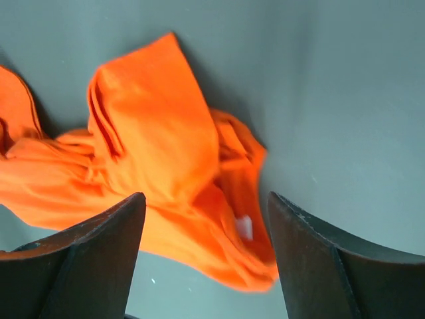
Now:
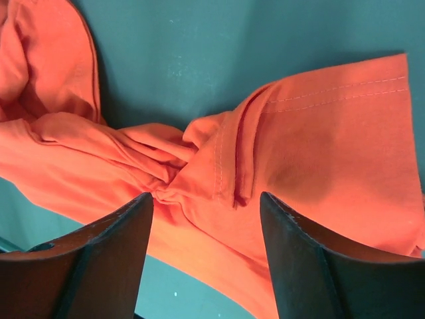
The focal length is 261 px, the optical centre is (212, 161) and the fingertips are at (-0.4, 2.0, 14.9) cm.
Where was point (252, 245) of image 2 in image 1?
[154, 194]
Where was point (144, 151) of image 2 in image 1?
[71, 148]
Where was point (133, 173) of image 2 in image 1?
[69, 167]
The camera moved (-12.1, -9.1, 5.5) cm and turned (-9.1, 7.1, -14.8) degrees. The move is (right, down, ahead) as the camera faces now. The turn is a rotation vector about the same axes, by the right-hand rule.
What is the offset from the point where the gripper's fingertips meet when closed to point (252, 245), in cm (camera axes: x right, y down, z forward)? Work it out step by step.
Match in image 1: (154, 194)
Lens distortion: small
Without the rotation = (154, 194) rotated by (9.1, -7.1, 14.8) degrees = (118, 133)
Parallax in x = 118 - 252 = -134 px
Pixels from centre = 118 - 212 = -94 px
Depth = (focal length * move right - pixels from centre * move ahead) / parallax = (261 * (-12.1) - (-94) * 5.5) / (-134) = (-3158.1 - (-517)) / (-134) = -2641.1 / (-134) = 19.7 cm
Right of the camera = (x - centre x) * depth / focal length = (252 - 212) * 19.7 / 261 = 3.0 cm
Down from the camera = (y - centre y) * depth / focal length = (245 - 161) * 19.7 / 261 = 6.3 cm
From the fingertips = (right, down, depth) - fingertips = (3.0, 6.3, 19.7) - (-0.4, 2.0, 14.9) = (3.4, 4.3, 4.8) cm
Between the fingers? no
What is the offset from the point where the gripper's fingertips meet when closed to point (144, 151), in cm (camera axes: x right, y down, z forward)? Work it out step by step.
Match in image 1: (71, 148)
Lens distortion: small
Without the rotation = (71, 148) rotated by (9.1, -7.1, 14.8) degrees = (35, 59)
Parallax in x = 35 - 144 = -109 px
Pixels from centre = 35 - 212 = -177 px
Depth = (focal length * move right - pixels from centre * move ahead) / parallax = (261 * (-12.1) - (-177) * 5.5) / (-109) = (-3158.1 - (-973.5)) / (-109) = -2184.6 / (-109) = 20.0 cm
Right of the camera = (x - centre x) * depth / focal length = (144 - 212) * 20.0 / 261 = -5.2 cm
Down from the camera = (y - centre y) * depth / focal length = (151 - 161) * 20.0 / 261 = -0.8 cm
From the fingertips = (right, down, depth) - fingertips = (-5.2, -0.8, 20.0) - (-0.4, 2.0, 14.9) = (-4.8, -2.8, 5.1) cm
Between the fingers? no
